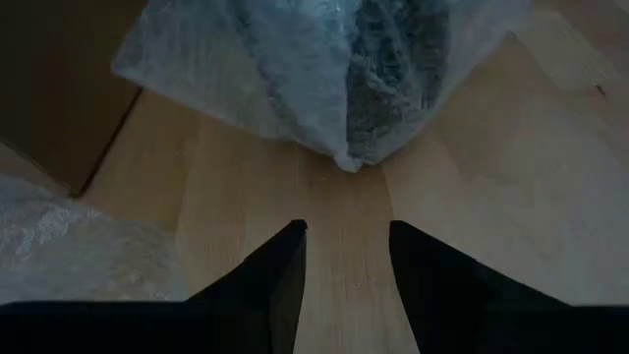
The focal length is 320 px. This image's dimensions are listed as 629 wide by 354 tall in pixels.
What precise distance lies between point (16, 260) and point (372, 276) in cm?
22.1

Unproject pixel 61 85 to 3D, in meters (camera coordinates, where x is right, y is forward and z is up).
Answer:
(-0.171, 0.210, 0.063)

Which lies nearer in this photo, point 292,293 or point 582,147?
point 292,293

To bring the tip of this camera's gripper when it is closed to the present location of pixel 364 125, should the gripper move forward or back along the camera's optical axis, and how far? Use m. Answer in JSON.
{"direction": "forward", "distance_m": 0.047}

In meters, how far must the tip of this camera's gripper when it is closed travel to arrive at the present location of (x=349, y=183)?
0.09

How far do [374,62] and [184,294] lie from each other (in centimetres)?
15.1

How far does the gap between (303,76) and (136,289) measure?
14.8 cm

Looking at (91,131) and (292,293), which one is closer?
(292,293)

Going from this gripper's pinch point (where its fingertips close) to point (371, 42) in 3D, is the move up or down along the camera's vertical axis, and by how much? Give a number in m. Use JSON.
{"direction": "up", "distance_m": 0.074}

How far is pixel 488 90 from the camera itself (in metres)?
0.23

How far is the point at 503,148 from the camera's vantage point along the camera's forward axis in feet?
0.64

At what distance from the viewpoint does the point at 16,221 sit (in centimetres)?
20.5

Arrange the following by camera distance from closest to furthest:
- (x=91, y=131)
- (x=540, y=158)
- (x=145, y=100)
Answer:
(x=540, y=158)
(x=91, y=131)
(x=145, y=100)

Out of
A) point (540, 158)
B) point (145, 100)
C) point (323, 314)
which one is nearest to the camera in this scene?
point (323, 314)

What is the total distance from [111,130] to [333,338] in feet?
0.75

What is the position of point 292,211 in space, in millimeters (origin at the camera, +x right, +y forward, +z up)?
(-15, 191, -19)

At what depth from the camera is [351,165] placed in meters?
0.17

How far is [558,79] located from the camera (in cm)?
22.4

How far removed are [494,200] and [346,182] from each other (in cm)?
8.4

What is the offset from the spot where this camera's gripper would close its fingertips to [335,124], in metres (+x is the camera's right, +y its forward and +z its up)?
(-0.002, 0.035, 0.044)

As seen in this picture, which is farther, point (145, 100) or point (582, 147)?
point (145, 100)

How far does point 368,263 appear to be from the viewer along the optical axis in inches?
6.55

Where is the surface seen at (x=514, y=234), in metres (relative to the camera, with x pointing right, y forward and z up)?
(0.102, 0.163, -0.028)

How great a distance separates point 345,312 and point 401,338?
2.8cm

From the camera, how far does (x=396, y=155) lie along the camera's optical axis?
0.672 feet

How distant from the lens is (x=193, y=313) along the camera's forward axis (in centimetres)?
3.4

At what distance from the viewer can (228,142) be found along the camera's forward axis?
0.771 feet
